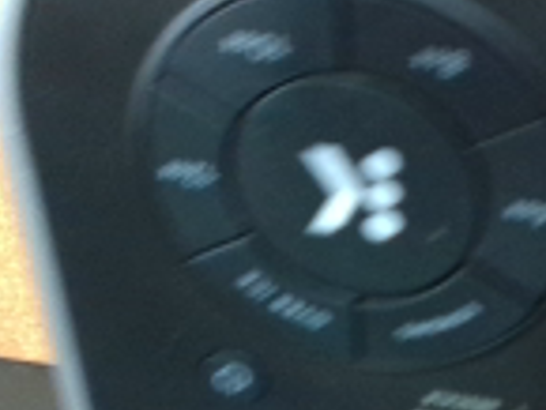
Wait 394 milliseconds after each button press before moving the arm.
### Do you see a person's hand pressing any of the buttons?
No, no hand is visible.

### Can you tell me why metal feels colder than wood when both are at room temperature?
Metal conducts heat away from your skin faster than wood does.

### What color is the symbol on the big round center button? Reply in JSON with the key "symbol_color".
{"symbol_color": "white"}

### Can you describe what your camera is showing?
A blurry close-up of a dark control panel with a large round button marked by a pale symbol, ringed by smaller labeled buttons.

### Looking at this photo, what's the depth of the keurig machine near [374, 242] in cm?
17.5 cm, roughly.

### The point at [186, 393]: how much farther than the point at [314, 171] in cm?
My estimate is 3.6 cm.

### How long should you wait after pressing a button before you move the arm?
I should wait 394 milliseconds after each button press.

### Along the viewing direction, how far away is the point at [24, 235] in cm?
Estimated at 20.0 cm.

